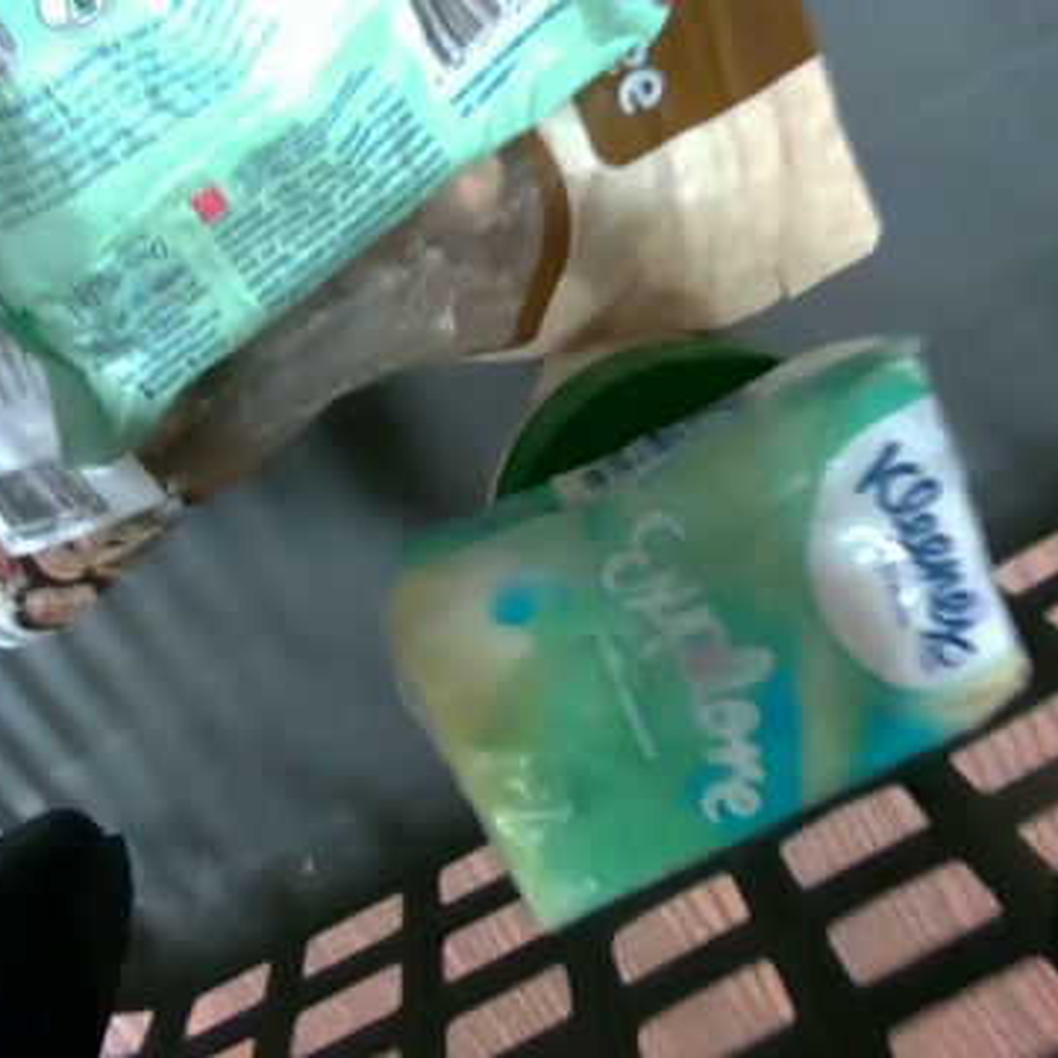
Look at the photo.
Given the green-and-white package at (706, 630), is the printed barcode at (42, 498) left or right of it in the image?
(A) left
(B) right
(A)

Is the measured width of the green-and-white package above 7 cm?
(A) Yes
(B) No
(B)

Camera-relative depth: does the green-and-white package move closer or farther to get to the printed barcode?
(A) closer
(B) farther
(B)

